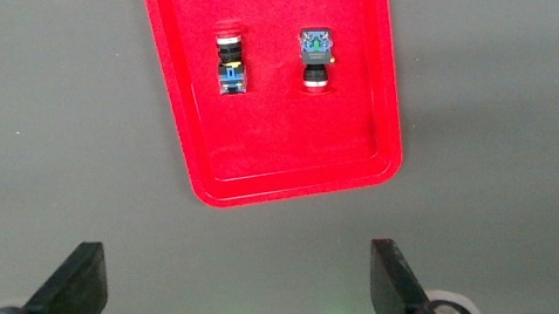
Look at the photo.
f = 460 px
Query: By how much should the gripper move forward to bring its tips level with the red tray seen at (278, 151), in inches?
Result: 16.5
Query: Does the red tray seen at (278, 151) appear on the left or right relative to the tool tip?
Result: right
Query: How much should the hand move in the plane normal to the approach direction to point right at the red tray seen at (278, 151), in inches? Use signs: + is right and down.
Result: 0.9, 1.7
